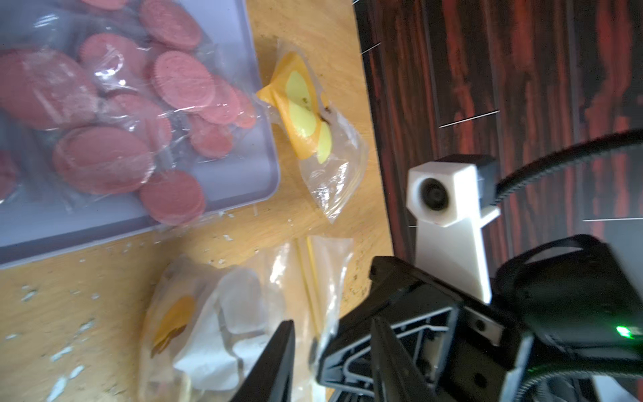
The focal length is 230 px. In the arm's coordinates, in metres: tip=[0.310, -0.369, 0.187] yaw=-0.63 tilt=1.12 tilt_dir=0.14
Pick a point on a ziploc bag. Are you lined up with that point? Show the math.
Ziploc bag: at (329, 145)
Spot straight below the gripper: (169, 295)
Offset right in the image: about 0.140 m
Offset up in the image: about 0.159 m
Image right, in the arm's axes = (cos(yaw), sin(yaw)) = (cos(-0.63), sin(-0.63)) = (0.808, -0.589)
Image up, in the arm's axes = (-sin(yaw), cos(yaw)) = (0.589, 0.808)
Move = offset right * image right + offset up * image up = 0.140 * (0.808, -0.589) + 0.159 * (0.589, 0.808) = (0.207, 0.046) m
New position = tip + move = (0.310, -0.369) + (0.207, 0.046) = (0.517, -0.323) m
Distance to move = sqrt(0.207^2 + 0.046^2) = 0.212 m
Lined up (within 0.02 m)? 0.212 >= 0.02, so no
